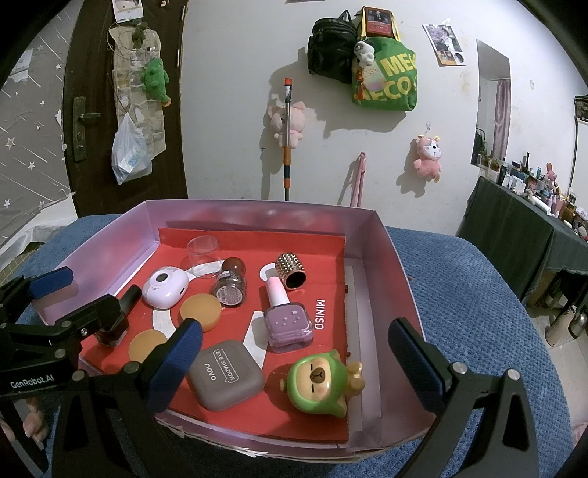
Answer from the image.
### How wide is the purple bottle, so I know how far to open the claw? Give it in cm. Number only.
3.3

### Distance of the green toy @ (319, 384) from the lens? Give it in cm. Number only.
11.4

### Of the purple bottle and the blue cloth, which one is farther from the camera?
blue cloth

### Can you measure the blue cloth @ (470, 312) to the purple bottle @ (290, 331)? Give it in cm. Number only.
20.6

